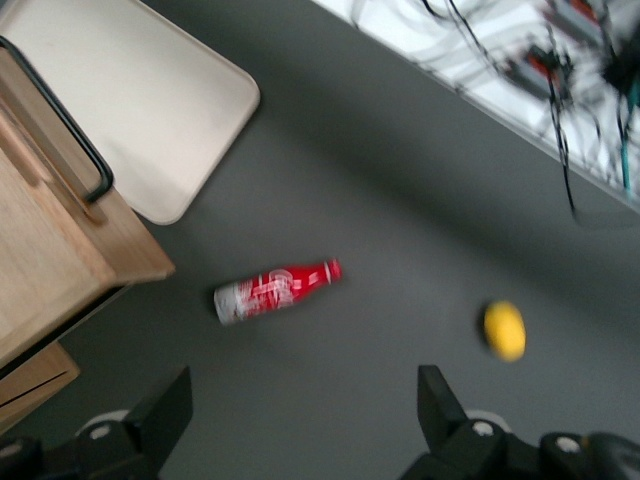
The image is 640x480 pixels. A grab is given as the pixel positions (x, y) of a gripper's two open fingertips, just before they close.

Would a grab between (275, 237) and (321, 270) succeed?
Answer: No

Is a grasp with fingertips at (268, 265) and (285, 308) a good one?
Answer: Yes

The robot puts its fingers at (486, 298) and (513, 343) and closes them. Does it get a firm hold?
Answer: No

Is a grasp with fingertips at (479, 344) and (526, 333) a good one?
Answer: Yes

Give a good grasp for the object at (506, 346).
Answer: [[476, 331], [524, 322]]

